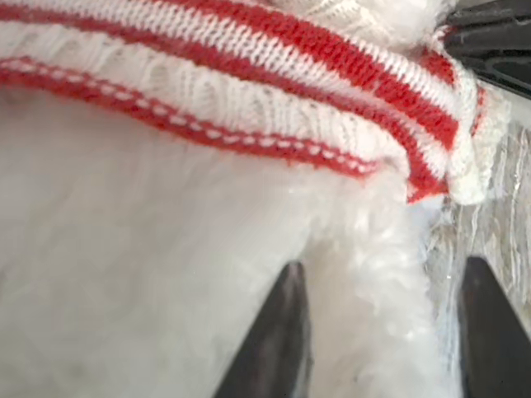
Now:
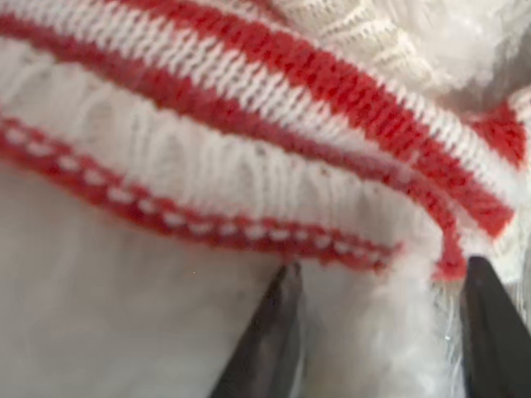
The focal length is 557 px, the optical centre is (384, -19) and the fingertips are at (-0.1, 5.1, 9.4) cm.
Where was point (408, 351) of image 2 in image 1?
[386, 230]
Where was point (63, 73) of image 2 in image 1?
[131, 50]
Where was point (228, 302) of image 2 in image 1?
[256, 190]
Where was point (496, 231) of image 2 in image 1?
[449, 142]
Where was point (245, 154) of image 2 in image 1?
[256, 93]
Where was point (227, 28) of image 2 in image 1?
[237, 11]
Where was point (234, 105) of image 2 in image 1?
[247, 61]
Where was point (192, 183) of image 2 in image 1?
[223, 111]
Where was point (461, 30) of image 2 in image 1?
[409, 5]
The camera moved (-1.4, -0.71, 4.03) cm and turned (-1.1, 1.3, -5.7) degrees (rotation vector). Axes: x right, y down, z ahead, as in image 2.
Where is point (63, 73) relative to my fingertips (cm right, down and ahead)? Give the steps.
Same point in image 1: (131, 50)
Lens distortion: small
Corrected for the turn = (131, 50) rotated by (1.1, -1.3, 5.7) degrees = (111, 14)
Disparity in y = 14 - 73 = -59 px
Pixels from centre = 14 - (-19) = 33 px
Depth = (focal length × move down - pixels from centre × move ahead) / disparity = (557 × (-0.71) - 33 × 4.03) / (-59) = (-395.47 - 132.99) / (-59) = -528.46 / (-59) = 9.0 cm
Right of the camera = (x - centre x) × depth / focal length = (63 - 384) × 9.0 / 557 = -5.2 cm
Down from the camera = (y - centre y) × depth / focal length = (73 - (-19)) × 9.0 / 557 = 1.5 cm
Offset = (right, down, depth) - fingertips = (-5.2, 1.5, 9.0) - (-0.1, 5.1, 9.4) = (-5.1, -3.6, -0.4) cm
Between the fingers? no
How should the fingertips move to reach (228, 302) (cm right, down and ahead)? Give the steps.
Same point in image 1: (256, 190)
Lens distortion: small
Corrected for the turn = (256, 190) rotated by (1.1, -1.3, 5.7) degrees = (224, 165)
Disparity in y = 165 - 302 = -137 px
Pixels from centre = 165 - (-19) = 184 px
Depth = (focal length × move down - pixels from centre × move ahead) / disparity = (557 × (-0.71) - 184 × 4.03) / (-137) = (-395.47 - 741.52) / (-137) = -1136.99 / (-137) = 8.3 cm
Right of the camera ≈ -2.3 cm
Down from the camera ≈ 4.5 cm
Offset = (right, down, depth) - fingertips = (-2.3, 4.5, 8.3) - (-0.1, 5.1, 9.4) = (-2.2, -0.6, -1.1) cm
Between the fingers? maybe
